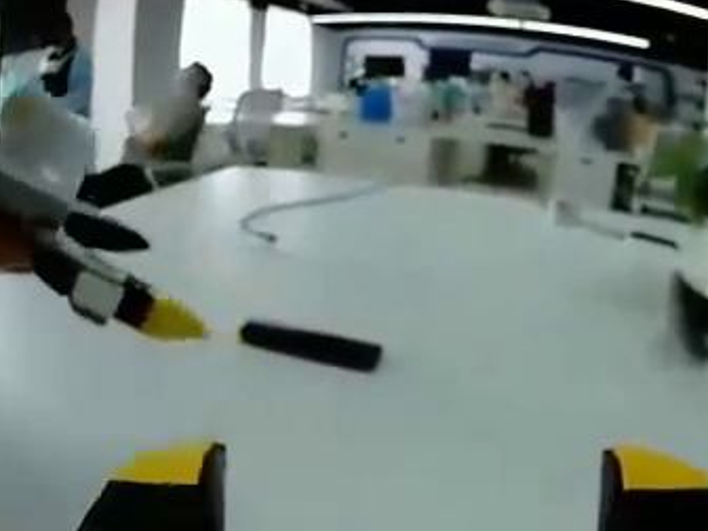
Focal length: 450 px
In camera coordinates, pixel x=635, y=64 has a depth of 4.469 m.
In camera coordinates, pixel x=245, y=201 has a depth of 0.997 m.
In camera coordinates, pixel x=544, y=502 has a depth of 0.260 m.
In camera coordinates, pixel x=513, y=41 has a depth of 4.799 m.
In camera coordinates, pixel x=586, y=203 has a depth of 2.490 m.
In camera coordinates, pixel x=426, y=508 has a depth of 0.265 m.
